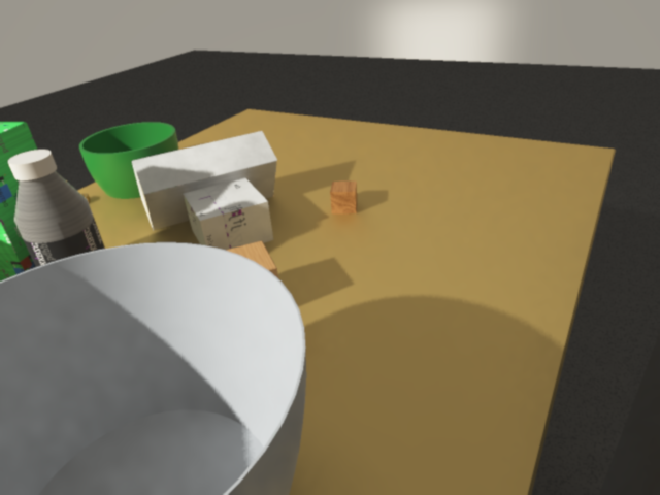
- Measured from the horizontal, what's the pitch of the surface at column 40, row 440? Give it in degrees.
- 73 deg
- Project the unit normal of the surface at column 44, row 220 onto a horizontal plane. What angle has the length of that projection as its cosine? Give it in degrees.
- 25 deg
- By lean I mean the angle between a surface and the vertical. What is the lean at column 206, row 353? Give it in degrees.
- 15 deg
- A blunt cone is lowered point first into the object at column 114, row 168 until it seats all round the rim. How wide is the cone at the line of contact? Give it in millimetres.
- 117 mm
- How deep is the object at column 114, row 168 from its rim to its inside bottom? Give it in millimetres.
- 65 mm
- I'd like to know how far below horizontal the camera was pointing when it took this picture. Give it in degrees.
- 32 deg
